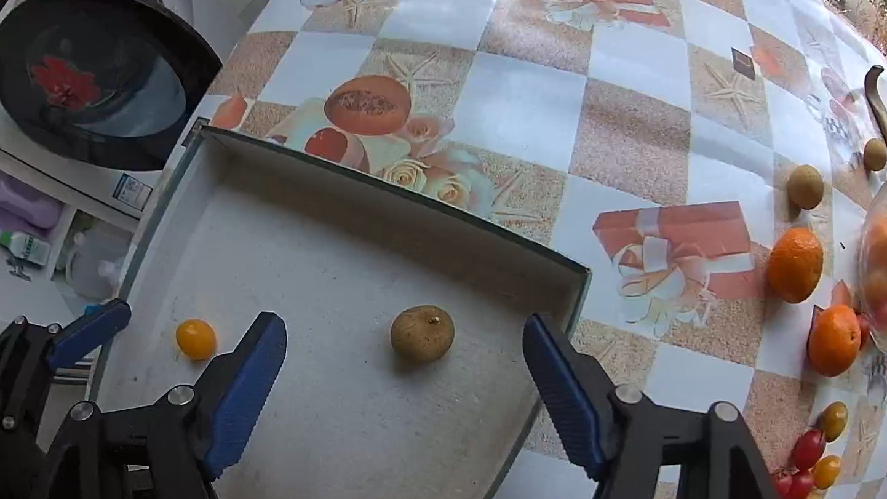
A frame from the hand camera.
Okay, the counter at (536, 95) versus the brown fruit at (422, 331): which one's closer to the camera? the brown fruit
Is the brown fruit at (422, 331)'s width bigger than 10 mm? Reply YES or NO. YES
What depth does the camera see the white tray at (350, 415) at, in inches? 6 in
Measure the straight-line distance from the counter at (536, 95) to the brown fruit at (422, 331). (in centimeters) 14 cm
